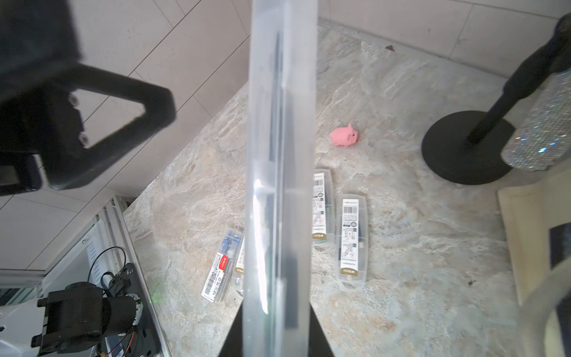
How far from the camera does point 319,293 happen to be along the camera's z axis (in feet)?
1.04

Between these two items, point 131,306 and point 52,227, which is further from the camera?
point 52,227

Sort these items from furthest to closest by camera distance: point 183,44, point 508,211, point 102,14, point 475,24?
point 183,44, point 102,14, point 475,24, point 508,211

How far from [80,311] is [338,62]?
663 millimetres

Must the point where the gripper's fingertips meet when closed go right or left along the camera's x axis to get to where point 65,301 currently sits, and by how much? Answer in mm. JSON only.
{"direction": "left", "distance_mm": 329}

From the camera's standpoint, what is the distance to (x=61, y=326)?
11.69 inches

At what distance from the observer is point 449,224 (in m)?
0.29

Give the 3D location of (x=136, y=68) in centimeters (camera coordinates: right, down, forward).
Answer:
(-31.9, -25.6, 45.3)

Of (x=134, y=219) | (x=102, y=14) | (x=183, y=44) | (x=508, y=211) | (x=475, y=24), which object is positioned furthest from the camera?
(x=134, y=219)

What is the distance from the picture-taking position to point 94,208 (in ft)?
1.89

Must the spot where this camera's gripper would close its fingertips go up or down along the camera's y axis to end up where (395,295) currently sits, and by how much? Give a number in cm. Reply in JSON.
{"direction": "down", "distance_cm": 8.9}

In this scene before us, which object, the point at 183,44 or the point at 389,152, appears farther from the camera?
the point at 183,44

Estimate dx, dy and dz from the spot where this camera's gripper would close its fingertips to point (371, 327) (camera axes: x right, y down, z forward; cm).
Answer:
(13.2, 12.9, 18.3)

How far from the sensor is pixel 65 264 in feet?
1.85

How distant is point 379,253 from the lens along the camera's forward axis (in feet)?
1.01

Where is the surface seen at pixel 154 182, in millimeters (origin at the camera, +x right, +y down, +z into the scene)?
(-342, -18, 560)

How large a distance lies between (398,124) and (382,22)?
229 millimetres

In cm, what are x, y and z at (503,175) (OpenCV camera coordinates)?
(31.3, -1.8, 27.5)

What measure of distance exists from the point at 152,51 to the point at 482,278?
70.2 centimetres

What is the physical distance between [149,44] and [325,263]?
0.56 m

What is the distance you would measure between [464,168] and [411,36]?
28.2cm

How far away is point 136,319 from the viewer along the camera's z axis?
39.8 cm

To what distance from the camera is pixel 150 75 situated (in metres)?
0.48

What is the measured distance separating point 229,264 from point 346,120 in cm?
35.6

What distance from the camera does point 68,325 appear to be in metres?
0.30

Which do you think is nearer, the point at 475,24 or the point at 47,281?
the point at 475,24

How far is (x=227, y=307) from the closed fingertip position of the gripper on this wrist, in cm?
31.7
